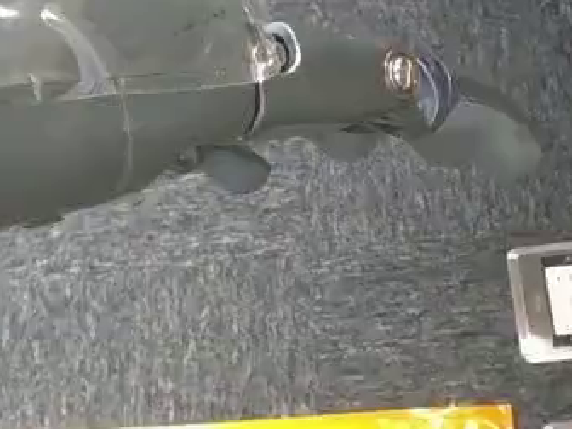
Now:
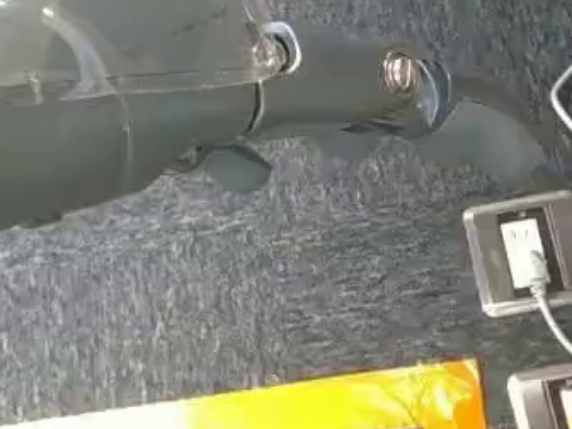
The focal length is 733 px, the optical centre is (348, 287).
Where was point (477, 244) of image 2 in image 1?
[520, 286]
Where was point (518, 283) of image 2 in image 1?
[559, 329]
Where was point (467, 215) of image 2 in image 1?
[511, 255]
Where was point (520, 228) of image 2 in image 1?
[564, 273]
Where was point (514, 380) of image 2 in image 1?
out of view
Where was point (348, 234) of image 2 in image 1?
[388, 266]
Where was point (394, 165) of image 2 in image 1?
[439, 200]
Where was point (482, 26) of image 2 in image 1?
[539, 63]
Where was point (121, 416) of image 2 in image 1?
out of view
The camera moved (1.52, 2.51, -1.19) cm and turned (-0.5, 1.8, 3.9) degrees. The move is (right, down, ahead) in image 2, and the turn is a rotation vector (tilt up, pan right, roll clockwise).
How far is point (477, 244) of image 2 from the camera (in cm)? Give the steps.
Match in image 1: (520, 286)
Lens distortion: small
With the camera's turn undone = (520, 286) rotated by (0.5, -1.8, -3.9) degrees = (495, 269)
Parallax in y = 269 - 244 = 25 px
Pixels from centre = 269 - 287 = -18 px
Depth = (focal length * move down - pixels from centre * move ahead) / parallax = (733 * 2.51 - (-18) * (-1.19)) / 25 = (1839.83 - 21.42) / 25 = 1818.41 / 25 = 72.7 cm
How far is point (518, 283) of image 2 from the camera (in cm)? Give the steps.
Match in image 1: (559, 329)
Lens distortion: small
With the camera's turn undone = (559, 329) rotated by (0.5, -1.8, -3.9) degrees = (536, 309)
Parallax in y = 309 - 283 = 26 px
Pixels from centre = 309 - 287 = 22 px
Depth = (focal length * move down - pixels from centre * move ahead) / parallax = (733 * 2.51 - 22 * (-1.19)) / 26 = (1839.83 - (-26.18)) / 26 = 1866.01 / 26 = 71.8 cm
